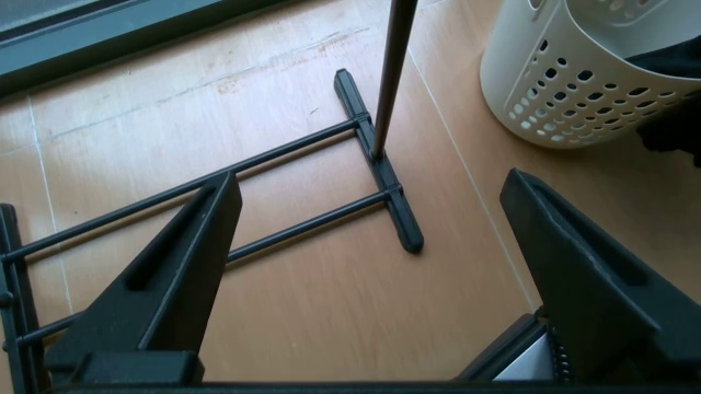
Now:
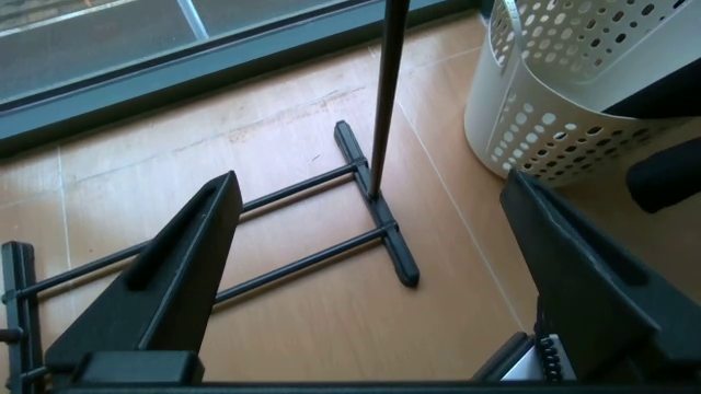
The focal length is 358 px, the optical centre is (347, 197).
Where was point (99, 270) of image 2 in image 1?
[86, 233]
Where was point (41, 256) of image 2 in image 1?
[23, 217]
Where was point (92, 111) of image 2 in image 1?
[60, 55]
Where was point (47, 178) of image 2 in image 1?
[20, 133]
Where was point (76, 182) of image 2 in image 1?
[52, 137]
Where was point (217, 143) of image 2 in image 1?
[204, 94]
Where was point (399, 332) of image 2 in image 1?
[400, 298]
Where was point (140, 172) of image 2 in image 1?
[122, 126]
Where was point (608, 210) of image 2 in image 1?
[631, 173]
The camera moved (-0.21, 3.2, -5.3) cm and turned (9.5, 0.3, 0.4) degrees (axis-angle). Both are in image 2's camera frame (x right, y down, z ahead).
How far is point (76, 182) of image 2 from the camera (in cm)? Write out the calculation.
Same point in image 1: (52, 137)
Lens distortion: small
Without the rotation = (52, 137) rotated by (-9.5, -0.3, -0.4) degrees = (53, 199)
Disparity in x = 53 - 76 = -23 px
Pixels from centre = 53 - 347 = -294 px
Depth = (focal length · move right - pixels from centre · move ahead) / disparity = (358 · (-0.21) - (-294) · (-5.3)) / (-23) = (-75.18 - 1558.2) / (-23) = -1633.38 / (-23) = 71.0 cm
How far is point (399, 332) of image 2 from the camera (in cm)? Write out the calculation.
Same point in image 1: (400, 298)
Lens distortion: small
Without the rotation = (400, 298) rotated by (-9.5, -0.3, -0.4) degrees = (402, 365)
Disparity in y = 365 - 332 = 33 px
Pixels from centre = 365 - 197 = 168 px
Depth = (focal length · move down - pixels from centre · move ahead) / disparity = (358 · 3.2 - 168 · (-5.3)) / 33 = (1145.6 - (-890.4)) / 33 = 2036 / 33 = 61.7 cm
